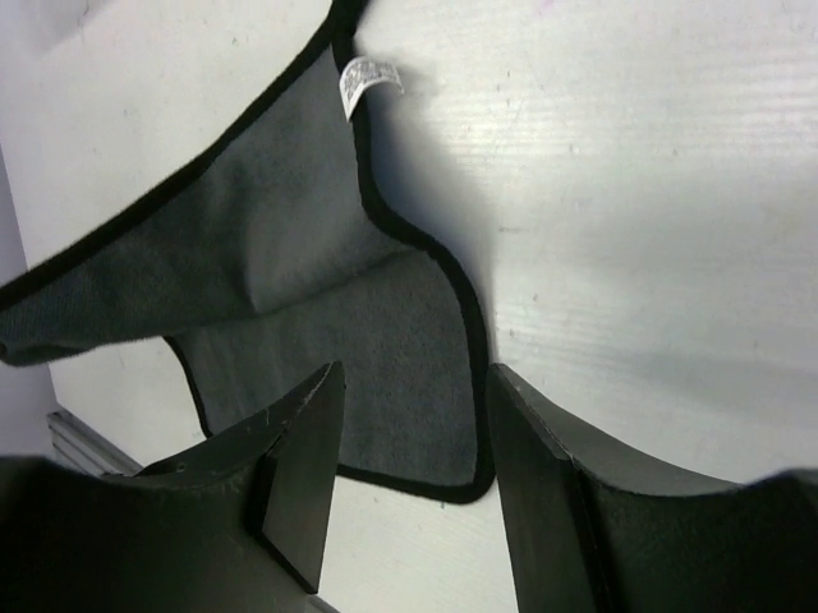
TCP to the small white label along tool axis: 134 millimeters
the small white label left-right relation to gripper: Left
